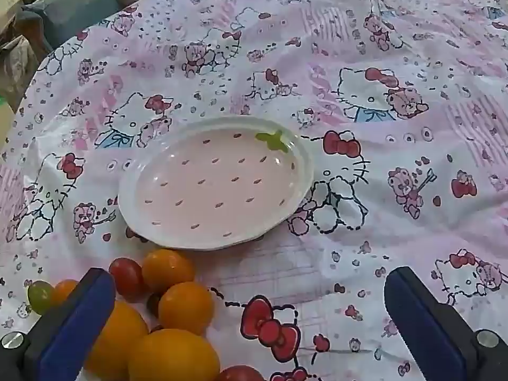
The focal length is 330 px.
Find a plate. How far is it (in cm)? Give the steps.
Pixel: (210, 185)
Edge pixels: (119, 209), (310, 156)
Size in the image = √((310 - 119)² + (209 - 156)²) = 198 px
Actual size ≈ 19.5 cm
Distance from the camera = focal length × actual size / size in the image = 330 × 19.5 / 198 = 32.5 cm
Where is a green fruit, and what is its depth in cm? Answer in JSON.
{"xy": [39, 293], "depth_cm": 23.9}
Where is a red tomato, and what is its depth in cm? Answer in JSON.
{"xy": [125, 271], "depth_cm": 25.9}
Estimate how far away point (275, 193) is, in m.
0.321
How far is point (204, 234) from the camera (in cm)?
29.6
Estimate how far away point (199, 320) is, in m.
0.223
